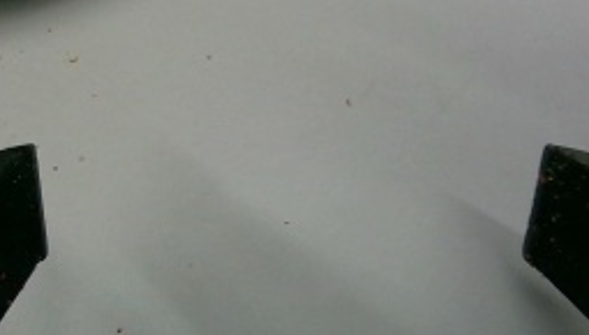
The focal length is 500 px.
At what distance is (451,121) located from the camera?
128mm

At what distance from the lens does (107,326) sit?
0.361 feet

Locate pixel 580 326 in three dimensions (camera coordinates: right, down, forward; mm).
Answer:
(54, 30, 104)

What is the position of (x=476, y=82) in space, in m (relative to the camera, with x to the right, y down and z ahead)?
(0.046, -0.022, 0.133)

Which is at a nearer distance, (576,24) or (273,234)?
(273,234)

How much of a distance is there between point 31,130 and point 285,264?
0.277ft

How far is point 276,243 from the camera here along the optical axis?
0.116 meters

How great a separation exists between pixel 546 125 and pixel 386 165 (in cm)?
3.8

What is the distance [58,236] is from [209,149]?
0.044m

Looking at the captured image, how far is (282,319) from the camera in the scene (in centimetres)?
10.8

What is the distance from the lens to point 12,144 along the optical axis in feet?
0.449

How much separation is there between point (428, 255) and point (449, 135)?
31 mm

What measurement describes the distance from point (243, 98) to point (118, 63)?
1.70 inches

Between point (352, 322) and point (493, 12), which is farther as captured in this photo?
point (493, 12)

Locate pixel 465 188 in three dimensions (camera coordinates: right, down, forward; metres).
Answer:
(0.038, 0.004, 0.119)

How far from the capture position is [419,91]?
0.133 meters

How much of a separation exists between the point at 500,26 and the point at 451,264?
70mm

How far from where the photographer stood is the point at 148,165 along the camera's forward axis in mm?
129

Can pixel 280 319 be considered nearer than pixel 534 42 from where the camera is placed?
Yes

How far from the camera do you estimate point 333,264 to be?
11.3 centimetres

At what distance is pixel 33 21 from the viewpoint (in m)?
0.161
